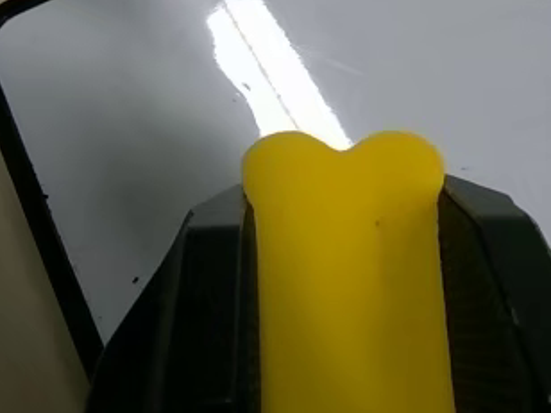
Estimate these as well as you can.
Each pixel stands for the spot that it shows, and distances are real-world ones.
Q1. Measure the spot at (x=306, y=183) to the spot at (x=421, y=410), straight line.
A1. 31 mm.

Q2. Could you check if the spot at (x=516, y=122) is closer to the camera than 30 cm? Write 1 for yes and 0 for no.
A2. 1

